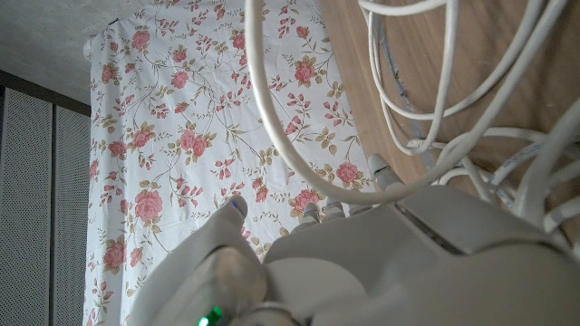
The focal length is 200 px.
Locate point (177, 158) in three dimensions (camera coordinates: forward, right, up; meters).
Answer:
(0.592, -0.319, 0.025)

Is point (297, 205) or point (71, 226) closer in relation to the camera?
point (297, 205)

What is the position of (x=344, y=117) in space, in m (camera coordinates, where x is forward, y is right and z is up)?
(0.516, 0.151, 0.120)

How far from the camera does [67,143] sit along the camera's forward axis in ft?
4.04

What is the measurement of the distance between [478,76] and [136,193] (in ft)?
2.37

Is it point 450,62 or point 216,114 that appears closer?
point 450,62

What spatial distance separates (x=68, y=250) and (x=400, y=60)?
1.62m

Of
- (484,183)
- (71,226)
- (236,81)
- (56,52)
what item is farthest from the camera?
(71,226)

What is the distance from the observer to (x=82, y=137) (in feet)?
4.31

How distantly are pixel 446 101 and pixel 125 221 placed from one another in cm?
78.4

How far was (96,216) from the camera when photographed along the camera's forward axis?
23.74 inches

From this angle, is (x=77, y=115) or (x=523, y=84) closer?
(x=523, y=84)

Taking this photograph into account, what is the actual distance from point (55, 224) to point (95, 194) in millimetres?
787

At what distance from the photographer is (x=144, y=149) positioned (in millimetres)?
616

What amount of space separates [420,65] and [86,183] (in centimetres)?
173.1

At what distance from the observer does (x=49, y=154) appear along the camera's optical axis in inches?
44.82

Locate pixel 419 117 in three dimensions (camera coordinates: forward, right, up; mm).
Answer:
(204, 135, 47)

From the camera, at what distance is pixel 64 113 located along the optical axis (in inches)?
49.68

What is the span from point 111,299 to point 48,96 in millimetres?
1356

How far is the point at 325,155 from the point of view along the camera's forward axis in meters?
0.51

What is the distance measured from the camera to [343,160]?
49.6 centimetres

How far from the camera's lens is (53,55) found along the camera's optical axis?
1.03m

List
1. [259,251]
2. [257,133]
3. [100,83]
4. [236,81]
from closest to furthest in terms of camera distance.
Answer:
[259,251]
[257,133]
[236,81]
[100,83]
